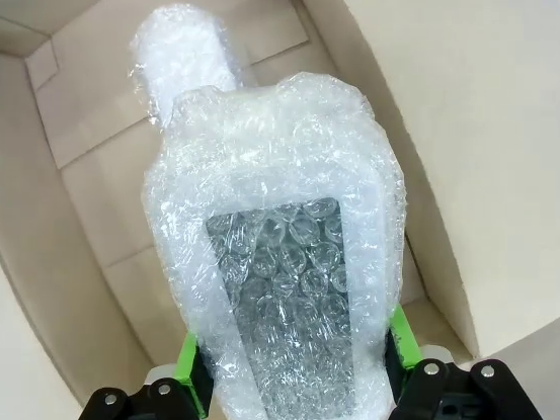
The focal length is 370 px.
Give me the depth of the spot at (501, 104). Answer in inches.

5.8

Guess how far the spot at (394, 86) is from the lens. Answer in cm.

15.3

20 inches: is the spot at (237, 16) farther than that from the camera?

No

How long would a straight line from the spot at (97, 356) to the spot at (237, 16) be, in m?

0.281

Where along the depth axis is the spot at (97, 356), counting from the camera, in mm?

243

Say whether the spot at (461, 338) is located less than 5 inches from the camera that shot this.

No

